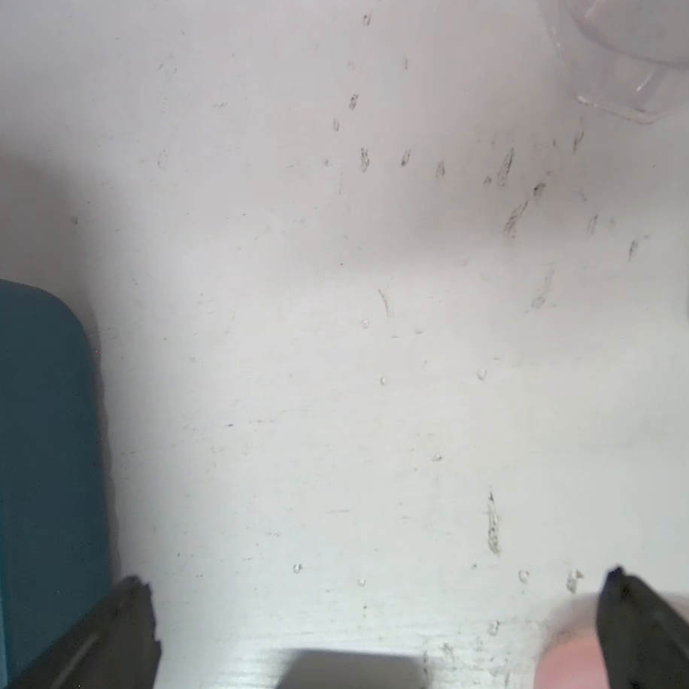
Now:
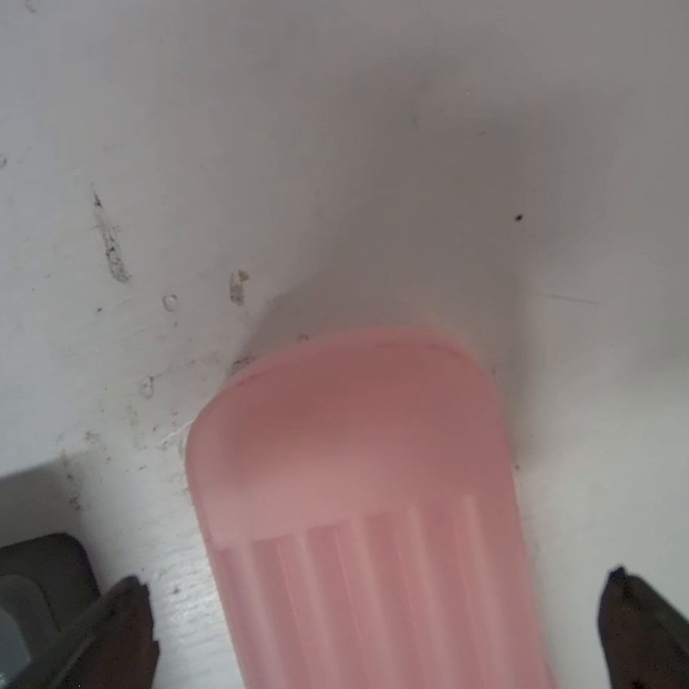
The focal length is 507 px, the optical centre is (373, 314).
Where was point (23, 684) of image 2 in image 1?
on the gripper
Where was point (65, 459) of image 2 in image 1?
[425, 657]
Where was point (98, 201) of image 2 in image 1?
[492, 498]
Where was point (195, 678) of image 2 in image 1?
out of view
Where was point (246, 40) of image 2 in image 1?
[613, 426]
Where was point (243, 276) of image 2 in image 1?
[578, 574]
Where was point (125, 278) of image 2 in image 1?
[497, 551]
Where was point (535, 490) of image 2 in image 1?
out of view
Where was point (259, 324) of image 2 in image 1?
[583, 610]
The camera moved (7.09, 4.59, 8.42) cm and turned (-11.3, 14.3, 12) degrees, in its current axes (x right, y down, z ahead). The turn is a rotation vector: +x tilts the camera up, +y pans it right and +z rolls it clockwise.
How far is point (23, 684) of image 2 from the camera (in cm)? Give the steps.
Match in image 1: it moves with the camera, so can't triangulate
Depth by eye ≈ 7.2 cm
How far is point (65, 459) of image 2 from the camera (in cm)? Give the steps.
Match in image 1: (425, 657)
Lens distortion: small, but non-square pixels can throw off triangulation
Depth by eye ≈ 13.3 cm
